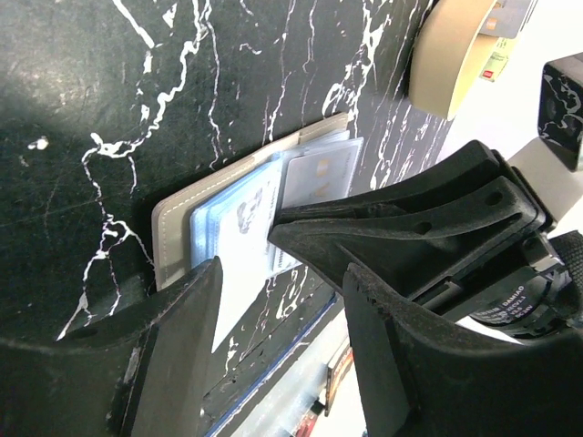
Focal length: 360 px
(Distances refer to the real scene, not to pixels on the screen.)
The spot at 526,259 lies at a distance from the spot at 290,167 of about 12.0 cm.
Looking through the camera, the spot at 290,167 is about 19.0 cm away.
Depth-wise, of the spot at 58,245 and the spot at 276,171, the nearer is the spot at 58,245.
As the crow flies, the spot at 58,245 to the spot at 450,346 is 10.9 cm.
